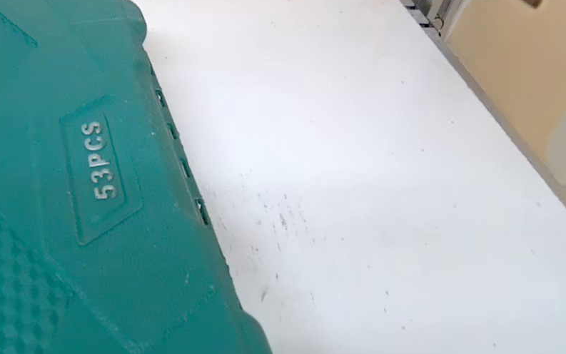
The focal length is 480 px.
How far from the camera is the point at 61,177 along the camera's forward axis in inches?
6.20

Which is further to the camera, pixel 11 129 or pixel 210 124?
pixel 210 124

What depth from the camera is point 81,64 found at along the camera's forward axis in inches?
8.00

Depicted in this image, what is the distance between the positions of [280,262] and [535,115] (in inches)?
10.61

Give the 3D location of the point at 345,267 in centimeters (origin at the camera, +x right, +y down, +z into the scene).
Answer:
(2.7, 4.1, 24.0)

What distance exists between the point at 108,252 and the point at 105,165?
37mm

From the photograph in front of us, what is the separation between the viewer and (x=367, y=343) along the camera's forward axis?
0.701ft

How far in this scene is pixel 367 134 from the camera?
0.32 meters

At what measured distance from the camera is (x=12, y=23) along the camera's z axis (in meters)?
0.21

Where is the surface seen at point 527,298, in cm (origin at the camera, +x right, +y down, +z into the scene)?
(11.3, 5.6, 26.0)

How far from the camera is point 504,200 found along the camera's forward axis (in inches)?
12.27

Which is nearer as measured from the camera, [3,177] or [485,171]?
[3,177]

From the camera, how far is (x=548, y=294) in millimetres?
266

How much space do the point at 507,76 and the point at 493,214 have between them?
17.8 centimetres

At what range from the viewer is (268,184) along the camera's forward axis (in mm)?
267

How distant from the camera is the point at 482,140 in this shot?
1.147 feet

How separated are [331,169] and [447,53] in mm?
193

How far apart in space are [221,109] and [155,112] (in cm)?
10.9

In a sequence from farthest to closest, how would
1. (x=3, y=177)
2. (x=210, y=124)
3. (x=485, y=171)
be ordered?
(x=485, y=171)
(x=210, y=124)
(x=3, y=177)

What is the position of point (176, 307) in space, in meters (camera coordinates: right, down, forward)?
(-0.031, 0.036, 0.134)

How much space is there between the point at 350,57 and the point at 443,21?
15.8 cm

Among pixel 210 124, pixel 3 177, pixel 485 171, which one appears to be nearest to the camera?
pixel 3 177
